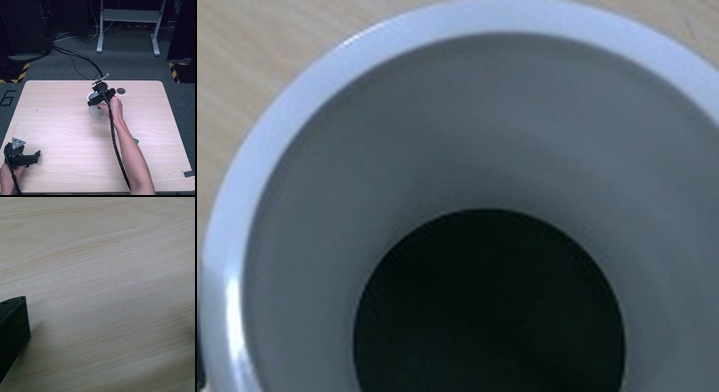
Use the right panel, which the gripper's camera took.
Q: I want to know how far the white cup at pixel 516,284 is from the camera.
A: 16.0 cm
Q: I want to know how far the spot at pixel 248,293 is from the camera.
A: 8.4 cm
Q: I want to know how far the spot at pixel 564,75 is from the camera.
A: 9.6 cm
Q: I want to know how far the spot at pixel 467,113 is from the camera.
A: 10.8 cm
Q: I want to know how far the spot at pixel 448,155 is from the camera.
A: 12.5 cm
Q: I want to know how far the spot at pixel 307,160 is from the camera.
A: 9.3 cm
